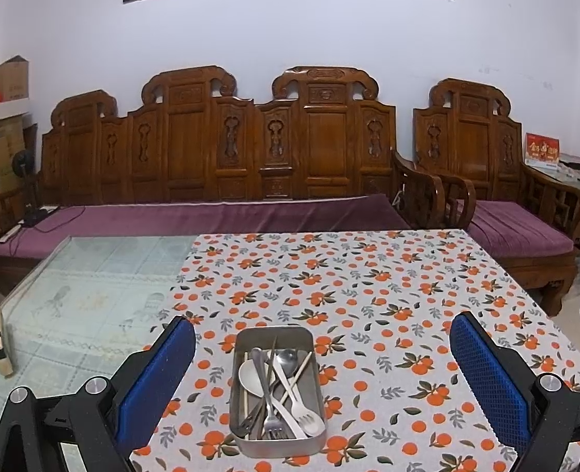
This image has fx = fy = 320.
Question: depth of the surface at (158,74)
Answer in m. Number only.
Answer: 1.41

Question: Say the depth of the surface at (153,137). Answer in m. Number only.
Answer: 1.50

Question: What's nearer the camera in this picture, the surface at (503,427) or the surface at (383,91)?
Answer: surface at (503,427)

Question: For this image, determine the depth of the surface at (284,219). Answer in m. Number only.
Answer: 1.32

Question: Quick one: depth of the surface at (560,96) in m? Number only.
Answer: 1.32

